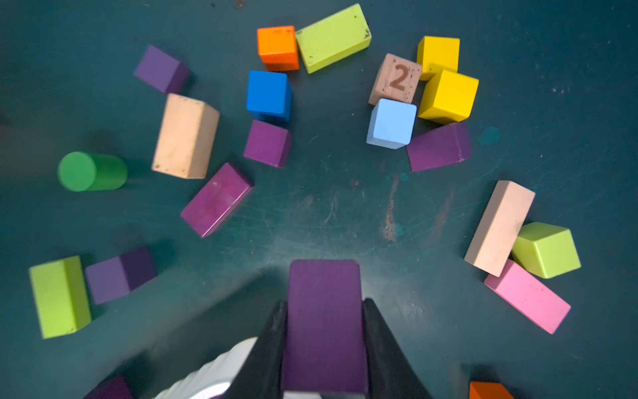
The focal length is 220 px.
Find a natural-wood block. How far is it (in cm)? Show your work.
Pixel: (399, 72)
Edges: (376, 77), (415, 90)
Size in the image = √((415 − 376)² + (90 − 77)²) = 41 px
True size ≈ 3.2 cm
Depth = focal length × true size / size in the image = 220 × 3.2 / 41 = 17.2 cm
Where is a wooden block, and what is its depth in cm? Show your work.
Pixel: (510, 201)
Edges: (481, 268), (518, 184)
Size in the image = √((518 − 481)² + (268 − 184)²) = 92 px
True size ≈ 7.4 cm
Depth = focal length × true size / size in the image = 220 × 7.4 / 92 = 17.7 cm
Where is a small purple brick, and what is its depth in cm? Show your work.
Pixel: (227, 189)
Edges: (192, 227), (240, 174)
Size in the image = √((240 − 192)² + (227 − 174)²) = 72 px
True size ≈ 6.1 cm
Depth = focal length × true size / size in the image = 220 × 6.1 / 72 = 18.6 cm
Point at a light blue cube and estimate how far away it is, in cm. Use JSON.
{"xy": [393, 118], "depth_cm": 17.6}
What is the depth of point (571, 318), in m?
0.21
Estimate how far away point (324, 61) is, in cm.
19.5
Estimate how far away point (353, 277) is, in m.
0.09
